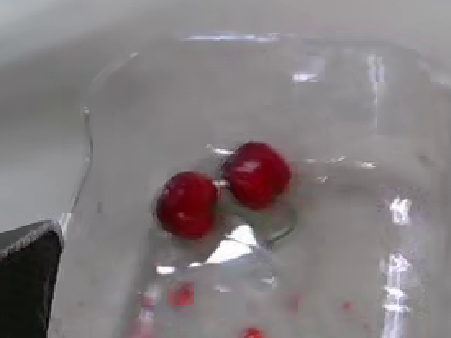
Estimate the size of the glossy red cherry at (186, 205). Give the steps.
True size ≈ 3.0 cm
Opposite edges: (186, 173), (186, 238)
Size in the image = 238 - 173 = 65 px
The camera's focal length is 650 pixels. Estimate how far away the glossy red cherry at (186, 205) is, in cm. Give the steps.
Distance = focal length · true size / size in the image = 650 · 3.0 / 65 = 30.0 cm
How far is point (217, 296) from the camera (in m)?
0.283
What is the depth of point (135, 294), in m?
0.295
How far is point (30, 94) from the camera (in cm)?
36.9
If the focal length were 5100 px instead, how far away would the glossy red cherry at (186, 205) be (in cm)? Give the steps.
Distance = focal length · true size / size in the image = 5100 · 3.0 / 65 = 235.4 cm
